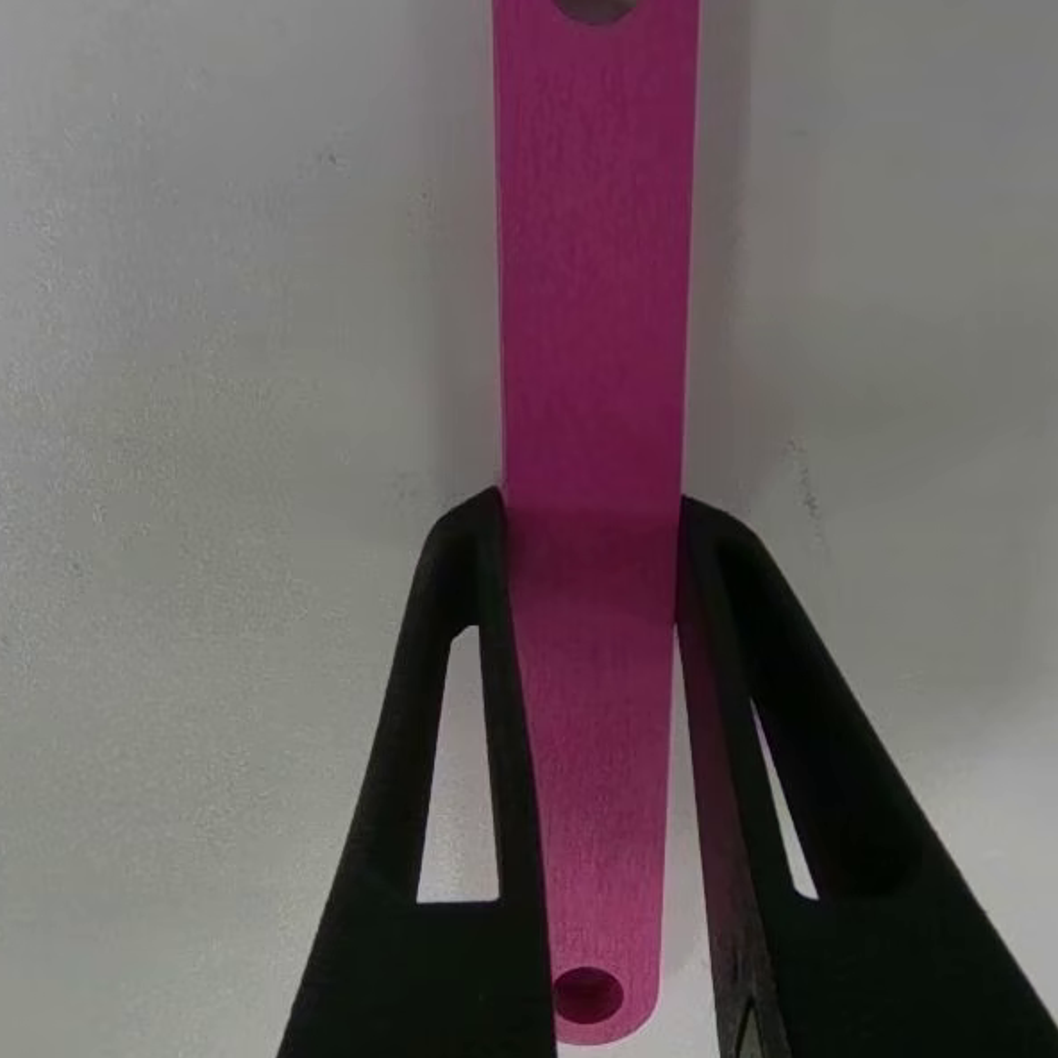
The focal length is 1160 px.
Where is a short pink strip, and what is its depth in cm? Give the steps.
Location: (594, 308)
Edges: (503, 498), (680, 498)
Span in the image = 680 - 503 = 177 px
True span ≈ 1.7 cm
Depth = focal length × true span / span in the image = 1160 × 1.7 / 177 = 11.1 cm
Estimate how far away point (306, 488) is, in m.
0.12
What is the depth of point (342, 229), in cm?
11.4
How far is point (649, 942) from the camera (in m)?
0.13
